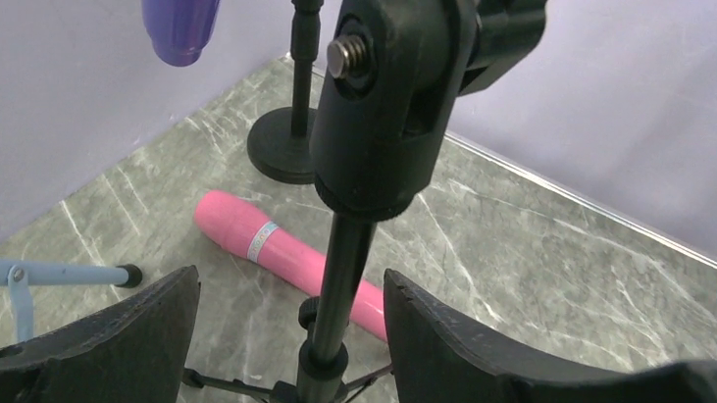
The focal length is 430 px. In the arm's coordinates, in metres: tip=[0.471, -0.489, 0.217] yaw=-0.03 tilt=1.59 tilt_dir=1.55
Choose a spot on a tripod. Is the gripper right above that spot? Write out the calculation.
Tripod: at (425, 44)
Going straight down, the gripper lands at: (285, 383)
Error right in the picture ≈ 0.018 m
Error up in the picture ≈ -0.025 m (measured in the arm's xy plane; from this camera angle, the point appears above the landing spot)
Picture right, in the arm's axes = (cos(yaw), sin(yaw)) = (cos(-0.03), sin(-0.03)) = (1.000, -0.030)
Picture up, in the arm's axes = (-sin(yaw), cos(yaw)) = (0.030, 1.000)
Move = error right × picture right + error up × picture up = 0.018 × (1.000, -0.030) + (-0.025) × (0.030, 1.000) = (0.017, -0.026) m
Target = tip + move = (0.471, -0.489) + (0.017, -0.026) = (0.488, -0.515) m
Distance to move = √(0.017² + (-0.026)²) = 0.031 m
Lined up (within 0.02 m)? 0.031 ≥ 0.02, so no
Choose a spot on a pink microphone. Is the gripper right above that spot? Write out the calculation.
Pink microphone: at (239, 227)
Going straight down, the gripper lands at: (285, 383)
Error right in the picture ≈ -0.043 m
Error up in the picture ≈ 0.142 m
Picture right, in the arm's axes = (cos(yaw), sin(yaw)) = (cos(-0.03), sin(-0.03)) = (1.000, -0.030)
Picture up, in the arm's axes = (-sin(yaw), cos(yaw)) = (0.030, 1.000)
Move = error right × picture right + error up × picture up = -0.043 × (1.000, -0.030) + 0.142 × (0.030, 1.000) = (-0.039, 0.143) m
Target = tip + move = (0.471, -0.489) + (-0.039, 0.143) = (0.432, -0.346) m
Distance to move = √((-0.039)² + 0.143²) = 0.148 m
Lined up (within 0.02 m)? 0.148 ≥ 0.02, so no
